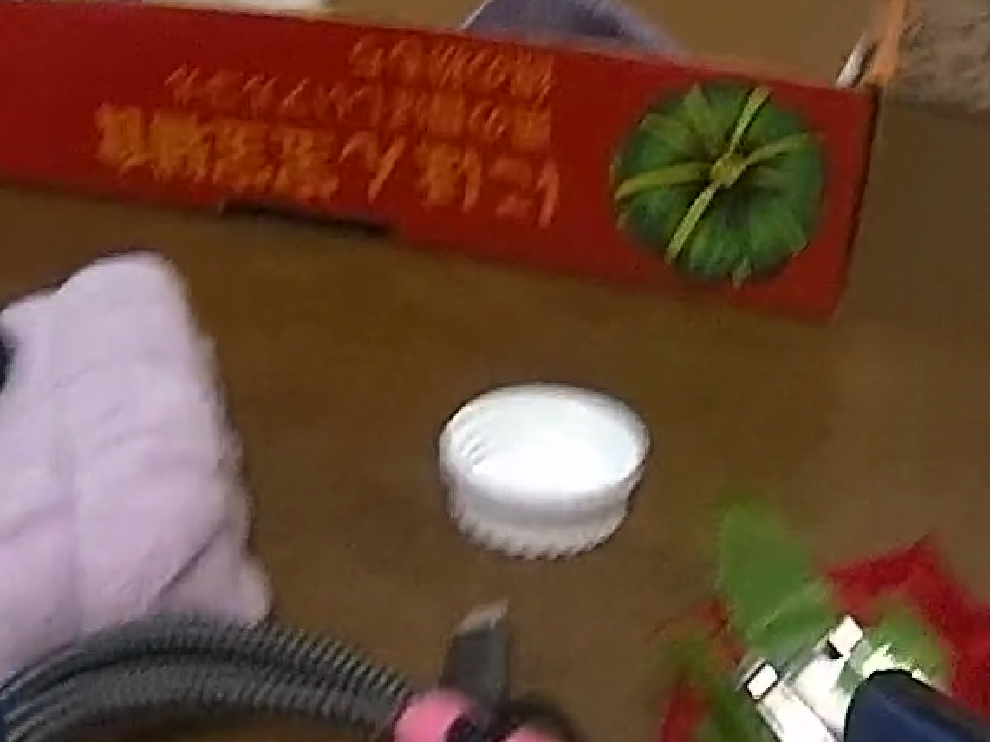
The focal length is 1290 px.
Where is the lilac fuzzy cloth at x=97, y=462 relative to the red-green ornament in the image, left or right?
(A) left (B) right
(A) left
When the red-green ornament is moved to the white cap at x=540, y=470, does it go right or left in the photo?
(A) right (B) left
(B) left
Destination is the red-green ornament. Moving the red cardboard box at x=392, y=149 there: closer to the camera or farther from the camera?
(A) farther (B) closer
(B) closer
